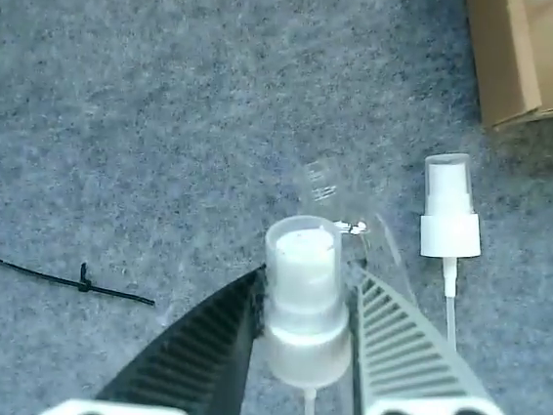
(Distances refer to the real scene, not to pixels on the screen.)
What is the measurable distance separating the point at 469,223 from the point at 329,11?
10.3 centimetres

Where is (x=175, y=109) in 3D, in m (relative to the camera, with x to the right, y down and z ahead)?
(-0.044, -0.043, 0.195)

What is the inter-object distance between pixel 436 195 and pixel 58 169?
16.5cm

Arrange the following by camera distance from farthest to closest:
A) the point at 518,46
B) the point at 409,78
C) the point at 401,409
the point at 409,78 > the point at 518,46 > the point at 401,409

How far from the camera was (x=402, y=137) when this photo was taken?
18.5 cm

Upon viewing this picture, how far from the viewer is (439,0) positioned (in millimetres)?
179

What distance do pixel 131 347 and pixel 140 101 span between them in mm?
112

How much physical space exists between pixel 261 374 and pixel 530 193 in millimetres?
139

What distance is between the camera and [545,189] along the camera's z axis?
18.0cm

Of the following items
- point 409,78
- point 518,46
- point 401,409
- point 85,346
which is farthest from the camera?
point 85,346

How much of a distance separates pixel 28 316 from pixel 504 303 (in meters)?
0.215

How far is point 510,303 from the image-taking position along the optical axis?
0.607 feet

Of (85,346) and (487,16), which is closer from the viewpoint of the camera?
(487,16)

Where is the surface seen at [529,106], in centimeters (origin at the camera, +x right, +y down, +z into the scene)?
(8.0, -3.2, 13.9)

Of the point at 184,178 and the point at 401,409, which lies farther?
the point at 184,178

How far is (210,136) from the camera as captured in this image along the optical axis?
194 millimetres

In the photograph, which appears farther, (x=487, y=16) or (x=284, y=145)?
(x=284, y=145)

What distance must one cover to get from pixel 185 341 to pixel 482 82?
14.6 centimetres

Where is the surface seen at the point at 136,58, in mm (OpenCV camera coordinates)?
(-61, -65, 195)

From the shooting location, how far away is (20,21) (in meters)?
0.201

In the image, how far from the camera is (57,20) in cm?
19.8

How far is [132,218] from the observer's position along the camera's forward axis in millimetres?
201

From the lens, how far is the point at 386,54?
0.600ft
